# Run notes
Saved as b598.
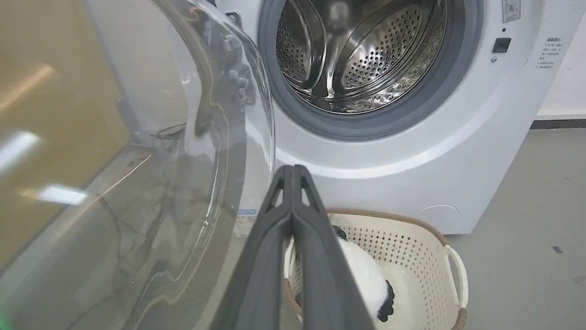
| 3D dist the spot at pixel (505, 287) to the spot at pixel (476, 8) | 580 millimetres |
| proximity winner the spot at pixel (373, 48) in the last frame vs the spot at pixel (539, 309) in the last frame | the spot at pixel (539, 309) in the last frame |
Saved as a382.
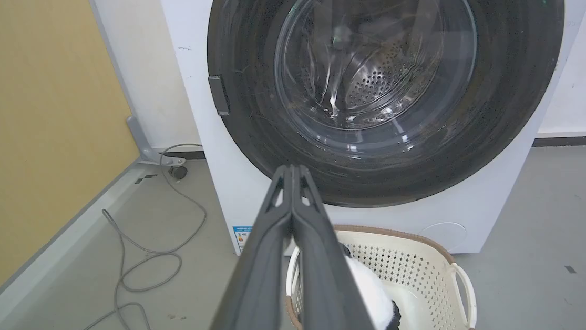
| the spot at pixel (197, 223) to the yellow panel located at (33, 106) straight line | 551 millimetres |
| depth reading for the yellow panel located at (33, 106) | 668 millimetres |
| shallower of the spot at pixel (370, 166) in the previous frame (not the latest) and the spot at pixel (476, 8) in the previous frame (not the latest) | the spot at pixel (476, 8) in the previous frame (not the latest) |
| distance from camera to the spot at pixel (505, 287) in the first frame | 553 millimetres |
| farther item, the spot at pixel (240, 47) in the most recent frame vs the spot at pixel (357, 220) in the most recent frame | the spot at pixel (357, 220) in the most recent frame |
